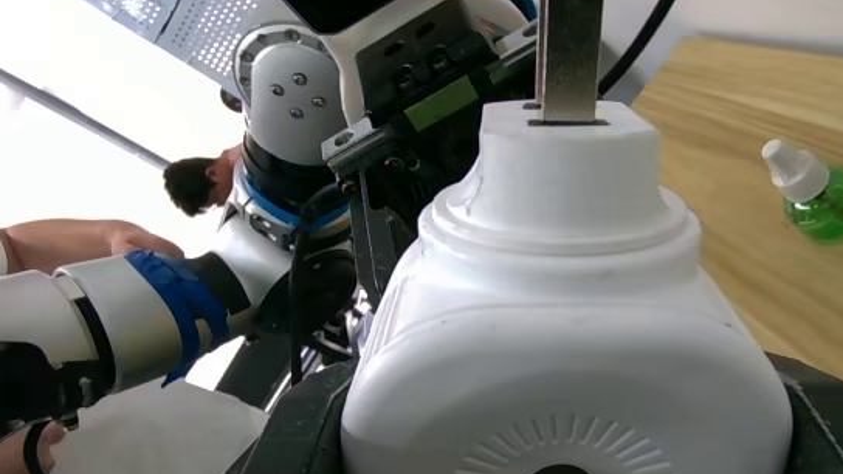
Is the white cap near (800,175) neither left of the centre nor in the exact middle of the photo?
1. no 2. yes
2
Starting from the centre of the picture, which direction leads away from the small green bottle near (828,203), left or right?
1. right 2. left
2
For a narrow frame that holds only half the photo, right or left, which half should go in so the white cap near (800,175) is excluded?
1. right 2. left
2
